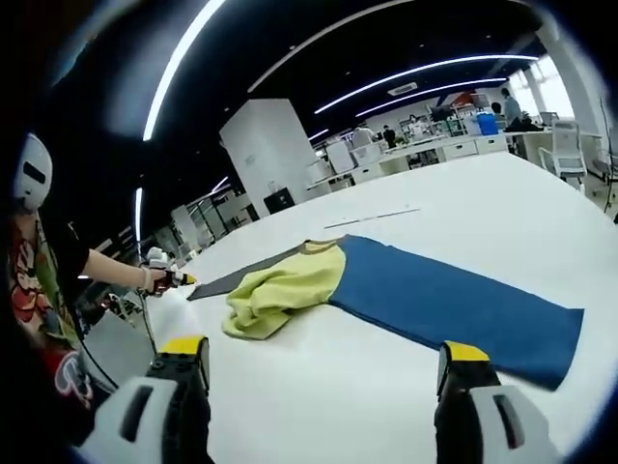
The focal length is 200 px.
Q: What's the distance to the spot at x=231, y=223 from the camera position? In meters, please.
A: 5.3 meters
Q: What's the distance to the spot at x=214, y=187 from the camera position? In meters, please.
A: 5.2 meters
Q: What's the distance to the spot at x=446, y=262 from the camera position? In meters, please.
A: 0.2 meters
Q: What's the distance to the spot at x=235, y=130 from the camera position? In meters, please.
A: 2.8 meters
